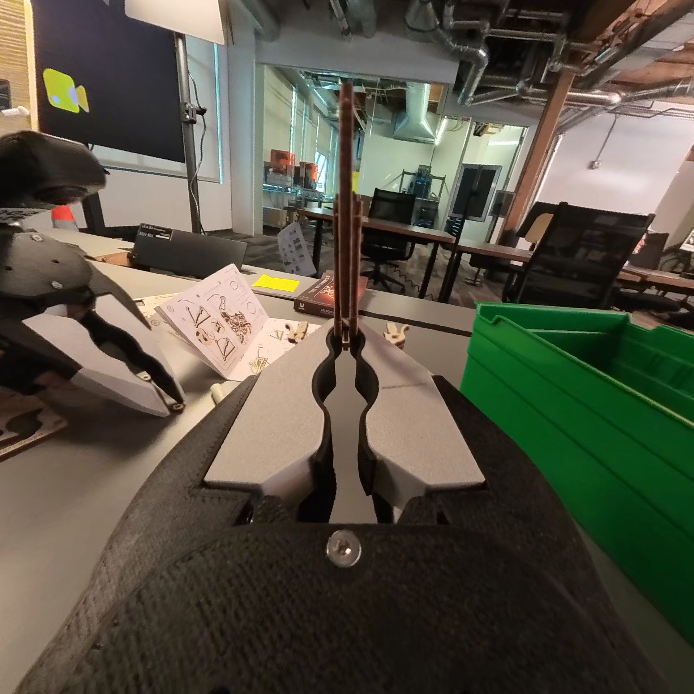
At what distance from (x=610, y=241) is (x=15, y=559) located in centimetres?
224.4

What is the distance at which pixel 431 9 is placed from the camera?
3.295m

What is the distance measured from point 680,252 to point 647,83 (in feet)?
7.987

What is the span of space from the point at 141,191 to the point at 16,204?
14.247 feet

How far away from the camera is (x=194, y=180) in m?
0.726

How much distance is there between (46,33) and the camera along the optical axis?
3.921ft

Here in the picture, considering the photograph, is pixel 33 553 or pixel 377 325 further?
pixel 377 325

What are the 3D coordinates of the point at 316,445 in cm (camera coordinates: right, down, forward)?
(-0.8, 2.5, 7.3)

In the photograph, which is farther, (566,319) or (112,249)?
(112,249)

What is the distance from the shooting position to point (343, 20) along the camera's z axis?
3.546m

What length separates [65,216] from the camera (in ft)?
4.106

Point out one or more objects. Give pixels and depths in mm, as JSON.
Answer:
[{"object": "dark box", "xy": [319, 300], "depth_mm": 469}, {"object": "open instruction booklet", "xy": [218, 330], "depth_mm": 303}, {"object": "cut-out wooden sheet", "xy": [26, 428], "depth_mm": 199}]

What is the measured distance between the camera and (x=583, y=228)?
62.55 inches

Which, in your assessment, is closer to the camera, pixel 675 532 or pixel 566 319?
pixel 675 532

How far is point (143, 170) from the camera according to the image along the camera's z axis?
340.8cm

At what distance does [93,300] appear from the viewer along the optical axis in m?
0.221

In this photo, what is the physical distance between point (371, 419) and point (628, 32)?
545.0 cm

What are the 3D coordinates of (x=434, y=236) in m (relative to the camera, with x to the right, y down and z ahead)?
(0.644, -0.808, 2.138)
